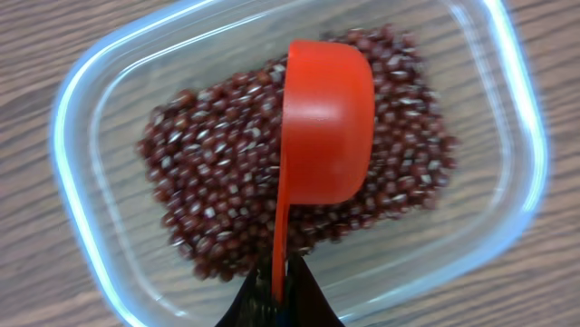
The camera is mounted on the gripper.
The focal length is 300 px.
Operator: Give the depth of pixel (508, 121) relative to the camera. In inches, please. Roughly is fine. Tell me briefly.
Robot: From the viewpoint of this photo, pixel (508, 121) is 7 inches away.
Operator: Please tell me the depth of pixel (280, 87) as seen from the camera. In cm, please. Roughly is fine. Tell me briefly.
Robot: In this image, the depth of pixel (280, 87) is roughly 14 centimetres.
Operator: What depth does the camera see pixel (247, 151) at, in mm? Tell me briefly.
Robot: Relative to the camera, pixel (247, 151) sits at a depth of 133 millimetres.
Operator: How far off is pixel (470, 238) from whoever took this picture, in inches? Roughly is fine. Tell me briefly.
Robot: In this image, the depth of pixel (470, 238) is roughly 7 inches.
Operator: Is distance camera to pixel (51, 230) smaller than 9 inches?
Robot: yes
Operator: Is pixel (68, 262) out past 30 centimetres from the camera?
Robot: no
